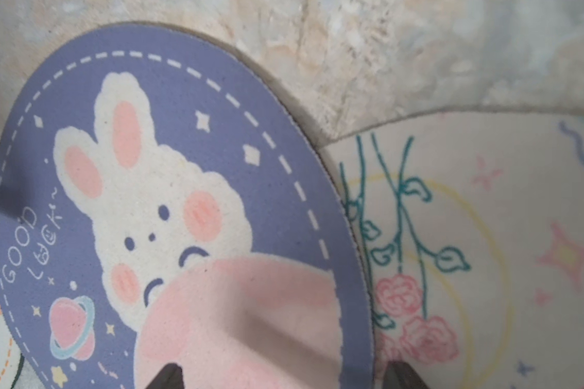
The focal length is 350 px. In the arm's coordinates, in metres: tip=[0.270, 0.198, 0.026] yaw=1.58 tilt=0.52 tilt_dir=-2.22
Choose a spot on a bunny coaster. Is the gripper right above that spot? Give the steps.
Bunny coaster: at (175, 248)
Going straight down, the gripper lands at: (304, 346)
Gap right in the picture ≈ -0.049 m
Gap up in the picture ≈ 0.022 m
Picture right, in the arm's axes = (cos(yaw), sin(yaw)) = (cos(1.58), sin(1.58)) = (-0.009, 1.000)
Picture up, in the arm's axes = (-sin(yaw), cos(yaw)) = (-1.000, -0.009)
Move = gap right · picture right + gap up · picture up = -0.049 · (-0.009, 1.000) + 0.022 · (-1.000, -0.009) = (-0.022, -0.049) m
Target = tip + move = (0.270, 0.198) + (-0.022, -0.049) = (0.248, 0.149) m
Distance to move = √((-0.022)² + (-0.049)²) = 0.054 m
Lined up (within 0.02 m)? 0.054 ≥ 0.02, so no
